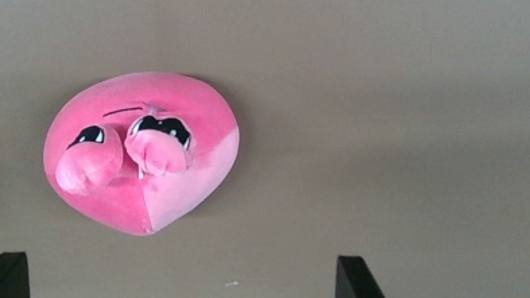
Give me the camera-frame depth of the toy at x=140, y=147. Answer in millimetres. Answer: 397
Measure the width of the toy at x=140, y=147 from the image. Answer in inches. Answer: 6.4
